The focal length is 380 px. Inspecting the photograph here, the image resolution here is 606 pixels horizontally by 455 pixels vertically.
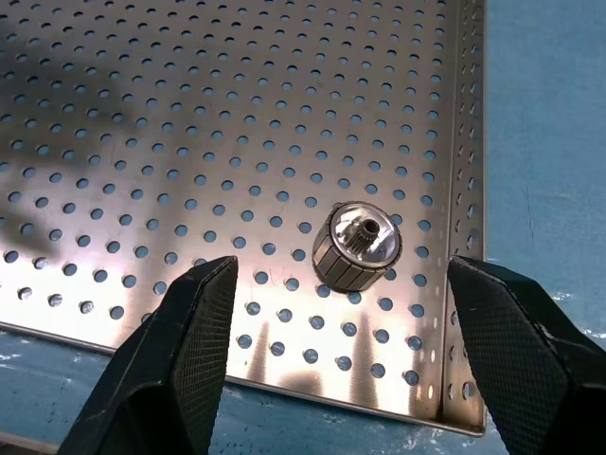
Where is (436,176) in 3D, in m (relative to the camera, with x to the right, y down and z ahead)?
(0.076, -0.028, 0.203)

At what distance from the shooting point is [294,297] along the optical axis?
17.6 cm

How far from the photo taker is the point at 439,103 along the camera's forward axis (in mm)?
223

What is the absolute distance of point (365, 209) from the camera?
15.1 cm

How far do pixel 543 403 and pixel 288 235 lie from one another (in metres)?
0.136

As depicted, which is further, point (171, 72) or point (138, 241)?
point (171, 72)

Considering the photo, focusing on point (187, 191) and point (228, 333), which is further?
point (187, 191)

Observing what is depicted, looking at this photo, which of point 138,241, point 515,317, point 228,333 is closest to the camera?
point 515,317

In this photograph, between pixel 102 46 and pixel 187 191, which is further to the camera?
pixel 102 46

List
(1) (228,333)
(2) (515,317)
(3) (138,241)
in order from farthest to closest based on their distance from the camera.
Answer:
(3) (138,241)
(1) (228,333)
(2) (515,317)

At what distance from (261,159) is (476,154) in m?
0.113

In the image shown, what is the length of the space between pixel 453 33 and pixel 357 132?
105 millimetres

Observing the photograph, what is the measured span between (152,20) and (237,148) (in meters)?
0.117

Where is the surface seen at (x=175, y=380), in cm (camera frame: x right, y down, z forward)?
(-2.0, 2.5, 6.1)

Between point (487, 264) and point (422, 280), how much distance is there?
0.304ft

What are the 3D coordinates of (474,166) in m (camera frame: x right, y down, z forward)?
(0.091, -0.032, 0.190)

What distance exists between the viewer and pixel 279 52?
236mm

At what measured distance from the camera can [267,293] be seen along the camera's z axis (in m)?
0.176

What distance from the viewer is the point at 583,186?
0.206m

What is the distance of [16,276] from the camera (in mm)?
172

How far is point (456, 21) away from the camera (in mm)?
247

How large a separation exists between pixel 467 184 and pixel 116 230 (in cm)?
17.9

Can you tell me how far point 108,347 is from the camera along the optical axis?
0.530 feet
